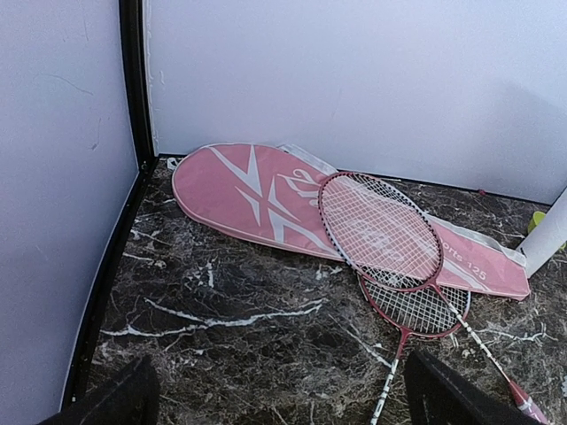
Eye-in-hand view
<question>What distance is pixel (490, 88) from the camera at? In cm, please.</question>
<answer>Approximately 47.1 cm.</answer>
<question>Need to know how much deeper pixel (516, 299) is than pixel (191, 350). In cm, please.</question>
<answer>Approximately 9.3 cm.</answer>
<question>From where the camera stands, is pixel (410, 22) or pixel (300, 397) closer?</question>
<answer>Pixel (300, 397).</answer>
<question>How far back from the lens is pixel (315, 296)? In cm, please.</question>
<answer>Approximately 39.2 cm.</answer>
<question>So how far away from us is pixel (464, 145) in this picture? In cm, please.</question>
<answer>Approximately 57.4 cm.</answer>
